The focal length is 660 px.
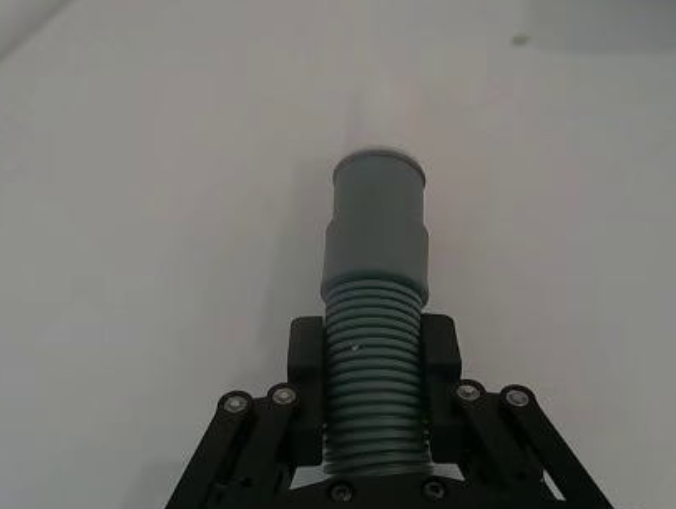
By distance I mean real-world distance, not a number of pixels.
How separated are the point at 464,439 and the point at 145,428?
73 millimetres

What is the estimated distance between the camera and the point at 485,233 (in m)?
0.18

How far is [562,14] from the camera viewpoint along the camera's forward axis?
0.24m

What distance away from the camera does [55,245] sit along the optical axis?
0.576 feet

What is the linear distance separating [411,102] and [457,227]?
4.9 cm

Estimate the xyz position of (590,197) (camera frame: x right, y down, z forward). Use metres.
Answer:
(0.074, -0.017, 0.190)

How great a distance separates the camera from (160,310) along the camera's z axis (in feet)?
0.55

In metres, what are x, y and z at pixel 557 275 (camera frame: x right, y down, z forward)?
(0.059, 0.006, 0.174)

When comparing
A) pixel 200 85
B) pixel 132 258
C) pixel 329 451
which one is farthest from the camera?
pixel 200 85

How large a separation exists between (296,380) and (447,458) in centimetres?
3.8

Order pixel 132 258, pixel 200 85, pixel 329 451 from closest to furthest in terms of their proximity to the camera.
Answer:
1. pixel 329 451
2. pixel 132 258
3. pixel 200 85

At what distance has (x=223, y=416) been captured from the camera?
0.14 m

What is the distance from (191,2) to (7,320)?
12.9 cm

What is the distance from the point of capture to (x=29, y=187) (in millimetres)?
186

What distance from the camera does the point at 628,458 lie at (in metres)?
0.15

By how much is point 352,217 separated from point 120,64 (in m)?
0.10

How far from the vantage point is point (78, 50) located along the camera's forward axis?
0.22 metres

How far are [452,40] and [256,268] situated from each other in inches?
4.38

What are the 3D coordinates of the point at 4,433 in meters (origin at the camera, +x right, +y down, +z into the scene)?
(-0.076, 0.041, 0.149)

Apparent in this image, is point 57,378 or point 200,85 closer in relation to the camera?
point 57,378

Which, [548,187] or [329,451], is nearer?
[329,451]

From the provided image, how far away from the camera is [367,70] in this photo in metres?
0.22

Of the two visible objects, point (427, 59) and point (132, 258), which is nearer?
point (132, 258)
